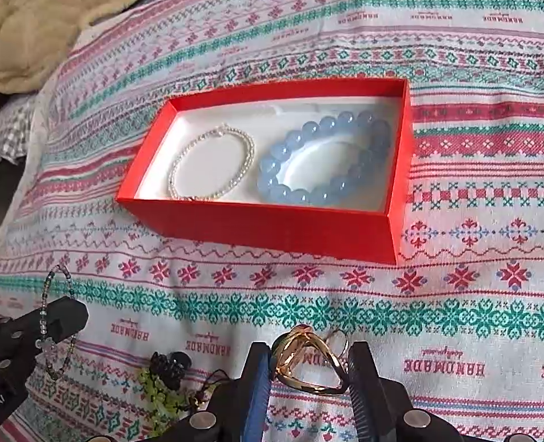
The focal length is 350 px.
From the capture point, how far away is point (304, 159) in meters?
0.20

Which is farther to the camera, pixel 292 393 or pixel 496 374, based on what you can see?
pixel 292 393

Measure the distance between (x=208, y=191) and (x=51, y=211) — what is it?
0.788 ft

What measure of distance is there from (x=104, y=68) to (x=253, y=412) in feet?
1.90

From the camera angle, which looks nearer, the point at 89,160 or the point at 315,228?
the point at 315,228

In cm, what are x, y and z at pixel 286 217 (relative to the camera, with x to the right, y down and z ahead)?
(0.7, -0.2, 17.4)

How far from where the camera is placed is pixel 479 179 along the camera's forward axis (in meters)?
0.19

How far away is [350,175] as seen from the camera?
0.18m

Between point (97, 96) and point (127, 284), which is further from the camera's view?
point (97, 96)

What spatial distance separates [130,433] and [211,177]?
0.18 metres

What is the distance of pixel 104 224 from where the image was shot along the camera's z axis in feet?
0.93

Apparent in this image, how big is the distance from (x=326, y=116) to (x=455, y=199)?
0.300ft

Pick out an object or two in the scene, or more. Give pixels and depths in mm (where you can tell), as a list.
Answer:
- black hair clip (167, 366): 201 mm
- gold ring (308, 364)

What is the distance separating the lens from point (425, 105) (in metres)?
0.23

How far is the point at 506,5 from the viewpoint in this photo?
9.44 inches

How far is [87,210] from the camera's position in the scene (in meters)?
0.31

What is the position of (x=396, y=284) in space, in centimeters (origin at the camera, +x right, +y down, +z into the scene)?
(6.7, 3.3, 17.7)

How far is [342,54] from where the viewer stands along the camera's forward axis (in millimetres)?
271
